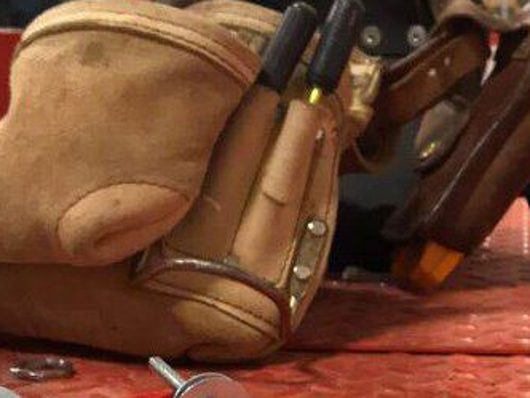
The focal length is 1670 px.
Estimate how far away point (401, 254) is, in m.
1.18
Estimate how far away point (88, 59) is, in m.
0.92
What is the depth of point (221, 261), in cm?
95.9
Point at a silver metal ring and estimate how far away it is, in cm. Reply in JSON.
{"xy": [42, 370], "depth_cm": 94.6}
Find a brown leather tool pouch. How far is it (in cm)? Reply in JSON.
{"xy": [514, 109], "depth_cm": 116.3}
